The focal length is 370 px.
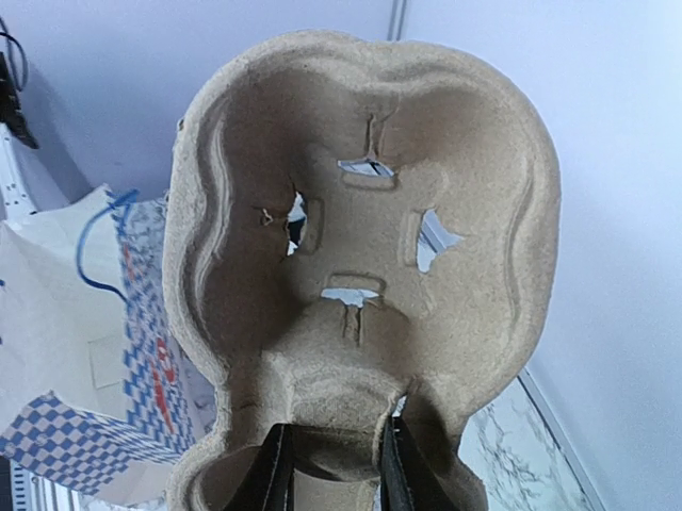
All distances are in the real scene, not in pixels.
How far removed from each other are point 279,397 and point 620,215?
45.7 cm

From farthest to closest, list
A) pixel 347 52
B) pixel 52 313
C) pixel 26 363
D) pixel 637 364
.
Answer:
pixel 52 313
pixel 637 364
pixel 26 363
pixel 347 52

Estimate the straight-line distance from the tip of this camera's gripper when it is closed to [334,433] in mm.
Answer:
3

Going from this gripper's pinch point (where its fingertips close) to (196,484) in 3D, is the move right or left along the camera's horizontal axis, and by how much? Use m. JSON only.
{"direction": "left", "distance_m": 0.040}

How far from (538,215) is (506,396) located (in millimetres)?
560

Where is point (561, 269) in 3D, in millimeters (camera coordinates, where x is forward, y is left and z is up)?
(462, -331, -24)

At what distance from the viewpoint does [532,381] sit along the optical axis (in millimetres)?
542

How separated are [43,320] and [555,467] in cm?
75.9

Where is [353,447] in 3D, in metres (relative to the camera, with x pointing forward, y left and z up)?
(0.091, -0.006, -0.053)

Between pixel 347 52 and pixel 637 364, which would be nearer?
pixel 347 52

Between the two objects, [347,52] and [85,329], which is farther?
[85,329]

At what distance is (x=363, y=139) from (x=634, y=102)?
41.3 centimetres

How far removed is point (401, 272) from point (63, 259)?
44.7 cm

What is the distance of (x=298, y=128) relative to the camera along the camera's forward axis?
95 millimetres

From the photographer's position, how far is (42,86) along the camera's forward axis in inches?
19.46

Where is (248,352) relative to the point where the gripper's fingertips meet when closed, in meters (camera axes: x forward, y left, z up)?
(0.004, 0.024, 0.024)

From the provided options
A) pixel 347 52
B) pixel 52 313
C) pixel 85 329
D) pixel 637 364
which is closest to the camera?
pixel 347 52

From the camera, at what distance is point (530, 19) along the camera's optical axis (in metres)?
0.388

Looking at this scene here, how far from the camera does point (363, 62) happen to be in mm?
73

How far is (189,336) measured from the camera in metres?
0.085

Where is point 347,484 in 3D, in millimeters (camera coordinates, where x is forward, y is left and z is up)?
(92, -5, -67)

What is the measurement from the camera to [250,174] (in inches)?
3.67

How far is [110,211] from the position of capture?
362 millimetres

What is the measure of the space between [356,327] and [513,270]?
0.048 m

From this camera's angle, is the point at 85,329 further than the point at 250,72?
Yes

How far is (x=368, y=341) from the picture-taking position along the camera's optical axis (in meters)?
0.103

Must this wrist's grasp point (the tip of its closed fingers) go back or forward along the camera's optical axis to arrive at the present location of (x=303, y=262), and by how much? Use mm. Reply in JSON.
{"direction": "forward", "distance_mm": 23}
